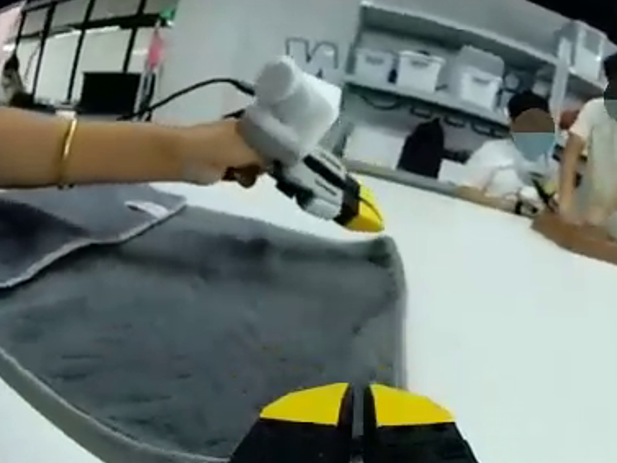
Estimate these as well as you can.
Pixel (x=117, y=8) sits 308cm from the camera.
From the viewpoint of this photo, pixel (x=279, y=447) is 7cm away.
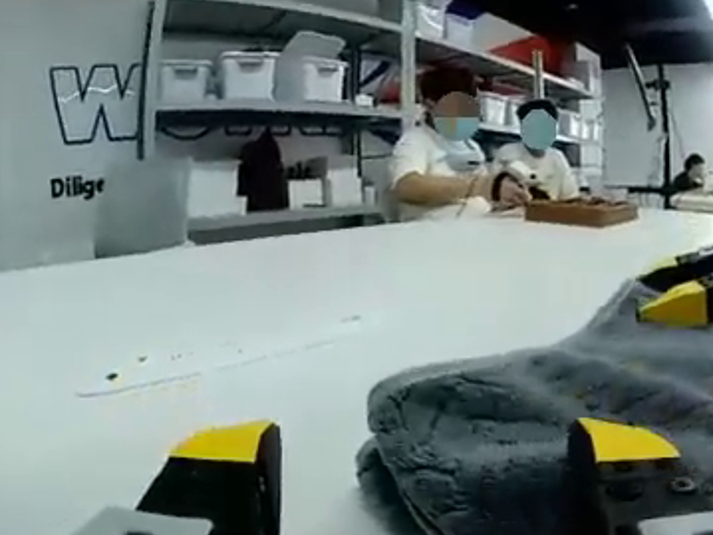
Pixel (x=181, y=458) sits 9cm from the camera.
From the viewpoint of this photo, pixel (x=195, y=504) is 7cm away.
